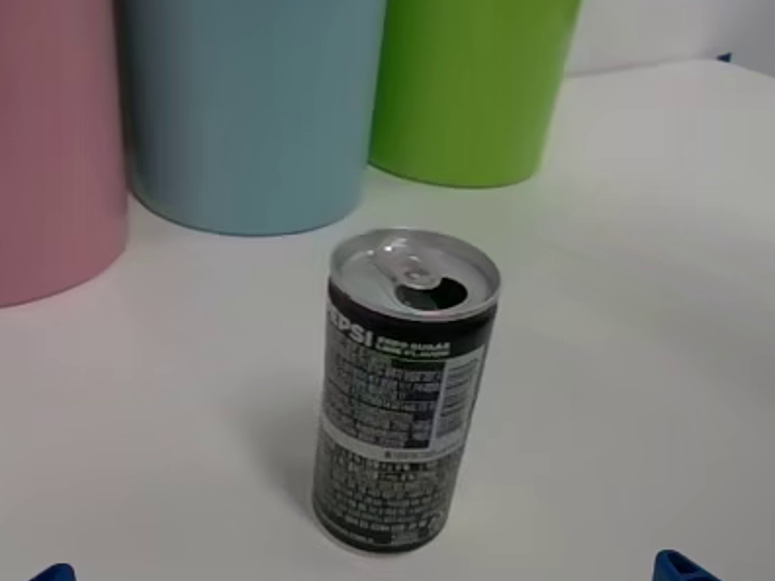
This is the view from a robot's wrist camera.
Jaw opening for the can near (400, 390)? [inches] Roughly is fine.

2 inches wide.

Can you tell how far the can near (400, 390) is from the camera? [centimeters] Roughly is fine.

It's about 23 centimeters away.

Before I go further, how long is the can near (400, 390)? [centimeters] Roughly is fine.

close to 11 centimeters

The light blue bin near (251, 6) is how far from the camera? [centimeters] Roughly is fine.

The depth is 38 centimeters.

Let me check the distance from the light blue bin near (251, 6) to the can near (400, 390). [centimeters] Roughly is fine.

Estimated: 25 centimeters.

